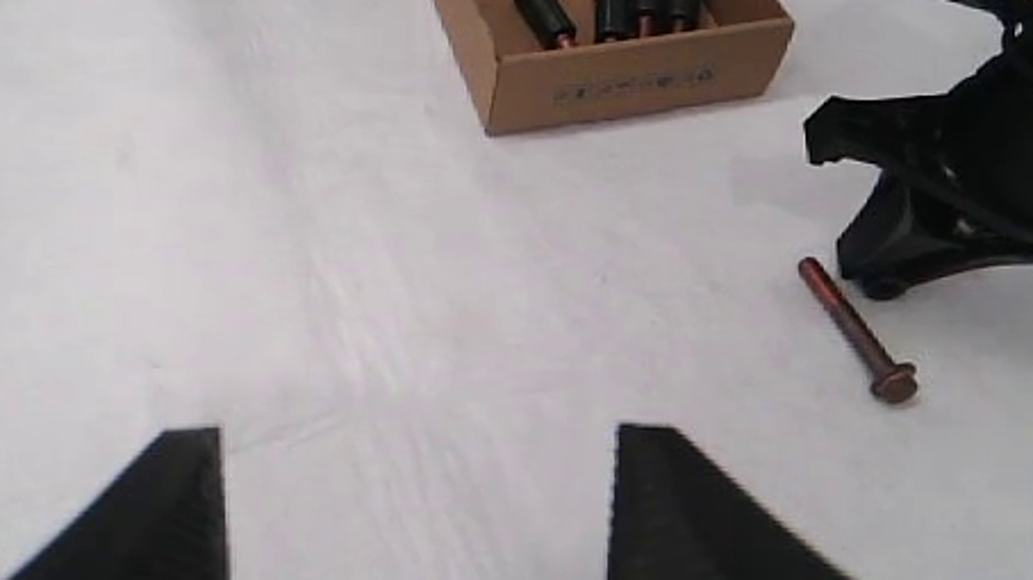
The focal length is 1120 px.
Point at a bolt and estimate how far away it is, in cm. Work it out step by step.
Location: (893, 378)
Edges: (805, 284), (909, 396)
Apparent size = √((909 - 805)² + (396 - 284)²) = 153 px
Actual size ≈ 6.6 cm
Depth = focal length × actual size / apparent size = 1120 × 6.6 / 153 = 48.3 cm
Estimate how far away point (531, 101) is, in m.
0.543
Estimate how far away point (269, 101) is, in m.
0.567
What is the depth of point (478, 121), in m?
0.566
